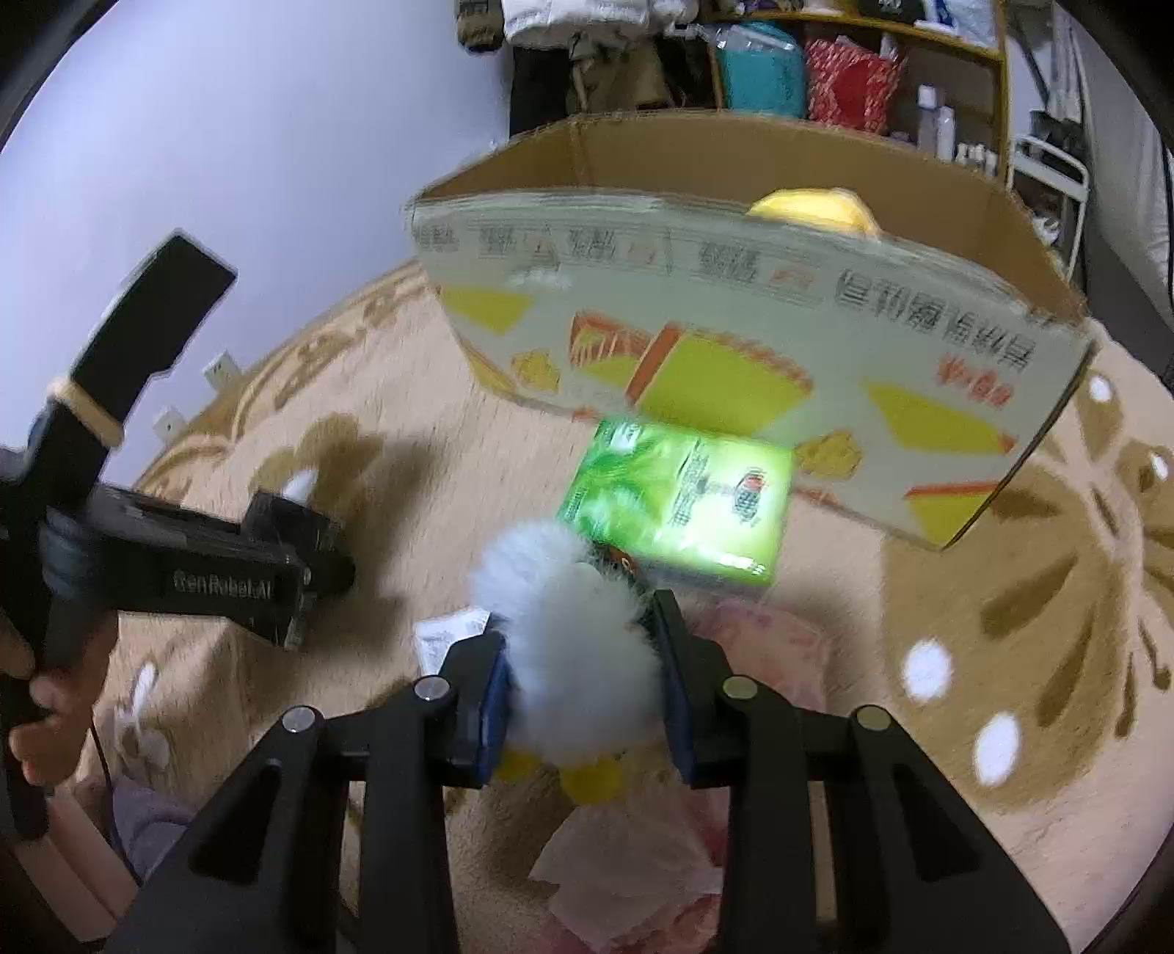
How long is the green tissue pack at column 682, row 505, measured along its longest visible side? No need to be exact.
7 centimeters
As seen in the photo, which lies farther from the camera: the green tissue pack at column 682, row 505 or the open cardboard box at column 734, row 323?
The green tissue pack
